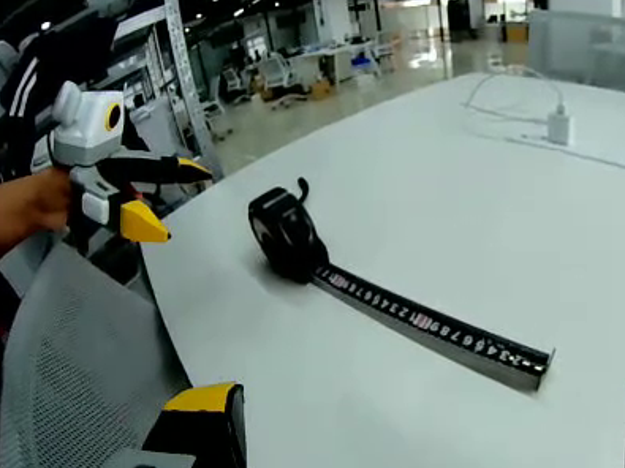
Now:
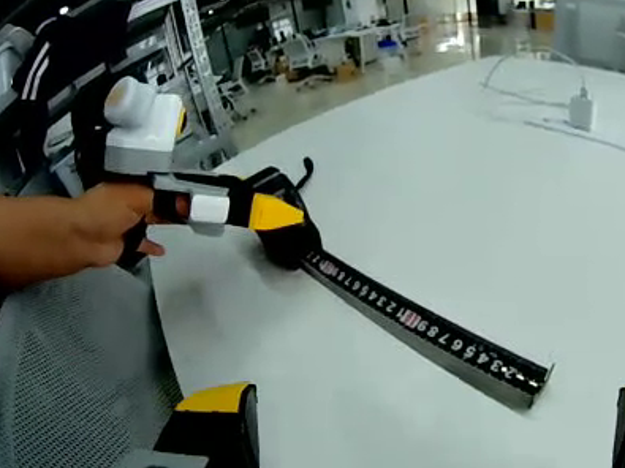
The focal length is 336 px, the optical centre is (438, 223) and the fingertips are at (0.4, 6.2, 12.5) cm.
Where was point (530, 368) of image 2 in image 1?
[534, 355]
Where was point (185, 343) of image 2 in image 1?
[196, 353]
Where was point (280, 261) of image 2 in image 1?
[291, 276]
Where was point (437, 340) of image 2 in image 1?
[449, 338]
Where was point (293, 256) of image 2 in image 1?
[304, 272]
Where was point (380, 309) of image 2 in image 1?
[393, 314]
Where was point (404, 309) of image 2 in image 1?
[416, 313]
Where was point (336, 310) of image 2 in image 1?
[346, 317]
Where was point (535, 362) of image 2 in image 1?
[538, 350]
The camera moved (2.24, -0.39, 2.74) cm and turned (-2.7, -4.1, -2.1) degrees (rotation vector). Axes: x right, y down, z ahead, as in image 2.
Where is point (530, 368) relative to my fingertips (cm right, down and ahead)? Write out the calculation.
Same point in image 1: (534, 355)
Lens distortion: significant, but it mostly cancels in the depth
Corrected for the turn = (534, 355) rotated by (2.7, 4.1, 2.1) degrees = (554, 344)
Parallax in x = 554 - 530 = 24 px
Pixels from centre = 554 - 438 = 116 px
Depth = (focal length · move right - pixels from centre · move ahead) / parallax = (336 · 2.24 - 116 · 2.74) / 24 = (752.64 - 317.84) / 24 = 434.8 / 24 = 18.1 cm
Right of the camera ≈ 5.5 cm
Down from the camera ≈ 8.7 cm
Offset = (right, down, depth) - fingertips = (5.5, 8.7, 18.1) - (0.4, 6.2, 12.5) = (5.1, 2.5, 5.6) cm
Between the fingers? no
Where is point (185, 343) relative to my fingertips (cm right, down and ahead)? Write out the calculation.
Same point in image 1: (196, 353)
Lens distortion: too large to triangulate
Depth by eye ≈ 22.5 cm
Right of the camera ≈ -22.7 cm
Down from the camera ≈ 10.9 cm
Offset = (right, down, depth) - fingertips = (-22.7, 10.9, 22.5) - (0.4, 6.2, 12.5) = (-23.1, 4.7, 10.0) cm
Between the fingers? no
